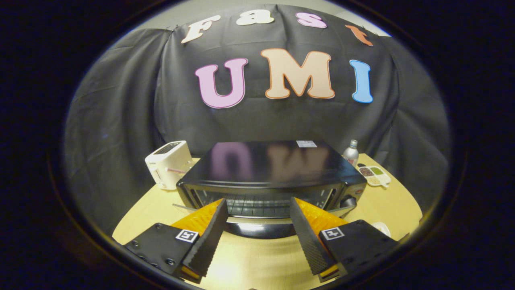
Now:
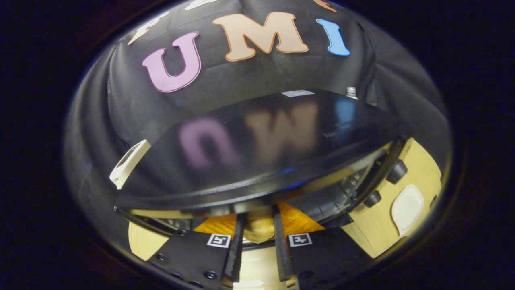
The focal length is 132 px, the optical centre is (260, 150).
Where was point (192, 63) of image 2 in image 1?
[238, 90]
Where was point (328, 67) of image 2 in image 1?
[348, 114]
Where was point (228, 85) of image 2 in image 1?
[262, 117]
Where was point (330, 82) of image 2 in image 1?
[347, 128]
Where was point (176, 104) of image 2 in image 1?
[216, 118]
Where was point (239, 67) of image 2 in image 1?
[274, 103]
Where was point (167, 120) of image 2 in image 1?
[204, 129]
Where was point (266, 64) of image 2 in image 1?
[295, 105]
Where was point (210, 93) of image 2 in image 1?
[246, 119]
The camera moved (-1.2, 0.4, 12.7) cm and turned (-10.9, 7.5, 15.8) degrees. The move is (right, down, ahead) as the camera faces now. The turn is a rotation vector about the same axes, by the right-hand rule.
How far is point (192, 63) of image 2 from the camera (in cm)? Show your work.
Same point in image 1: (238, 90)
Lens distortion: too large to triangulate
Estimated depth ≈ 34.8 cm
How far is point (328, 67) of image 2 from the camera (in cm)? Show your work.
Same point in image 1: (348, 114)
Lens distortion: too large to triangulate
Estimated depth ≈ 43.1 cm
